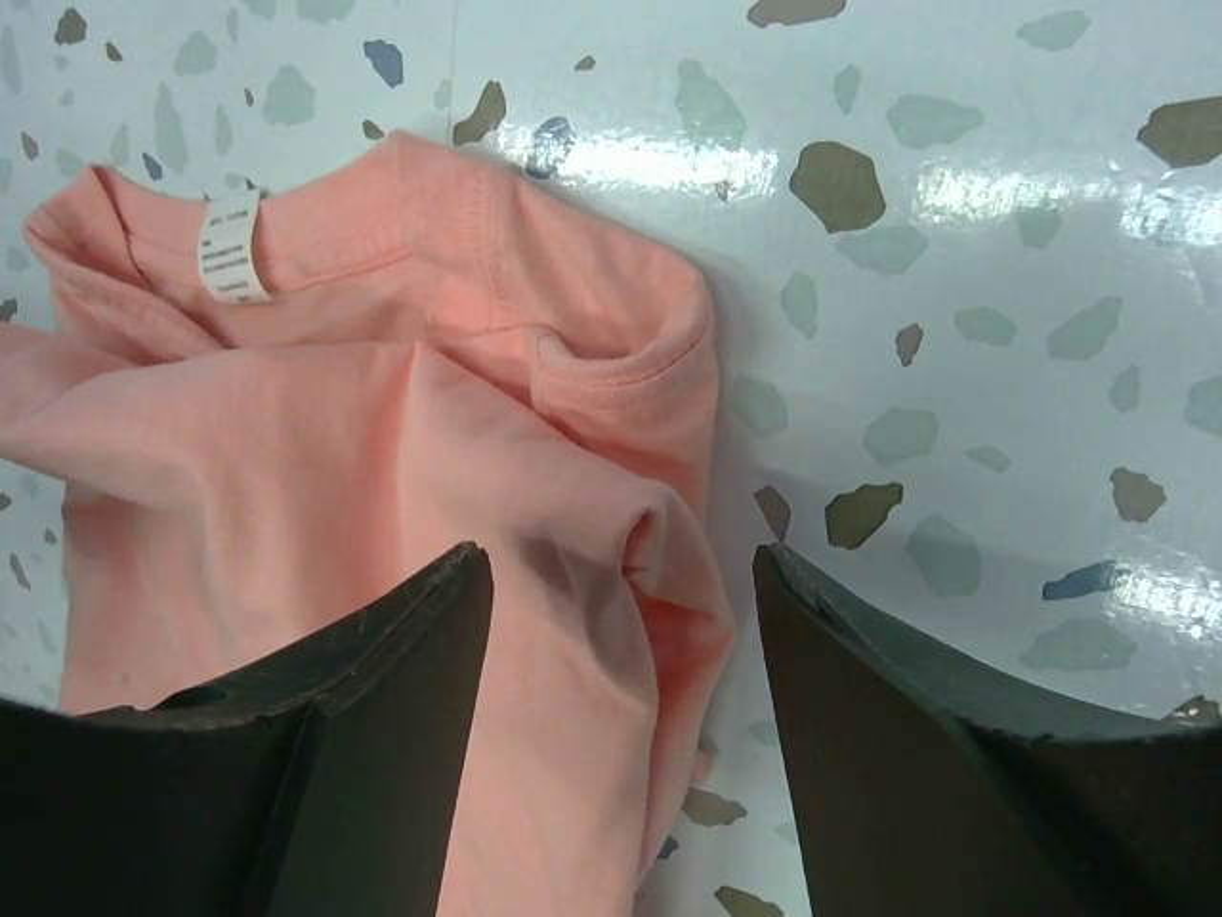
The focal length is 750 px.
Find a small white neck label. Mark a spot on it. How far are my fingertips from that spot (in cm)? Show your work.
Where the fingertips would meet: pixel (619, 561), depth ≈ 14.9 cm
Small white neck label: pixel (226, 234), depth ≈ 22.8 cm
Forward = object depth − fingertip depth = 22.8 − 14.9 = 7.9 cm
Right of the fingertips ≈ -12.1 cm
Down from the fingertips ≈ -9.0 cm
Total distance = √(forward² + right² + down²) = √(7.9² + (-12.1)² + (-9.0)²) = 17.0 cm
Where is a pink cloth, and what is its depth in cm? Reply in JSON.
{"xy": [472, 362], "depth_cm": 19.5}
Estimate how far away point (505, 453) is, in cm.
16.2
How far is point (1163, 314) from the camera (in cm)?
13.5
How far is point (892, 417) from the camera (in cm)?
16.1
